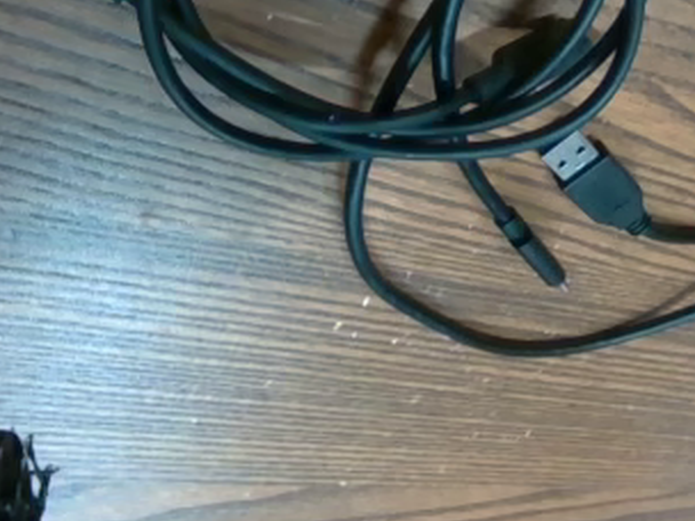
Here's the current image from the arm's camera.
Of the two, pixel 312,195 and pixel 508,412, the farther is pixel 508,412.
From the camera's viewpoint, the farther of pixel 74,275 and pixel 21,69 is pixel 74,275.
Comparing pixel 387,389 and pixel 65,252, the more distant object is pixel 387,389.
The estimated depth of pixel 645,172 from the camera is 20.9 cm.
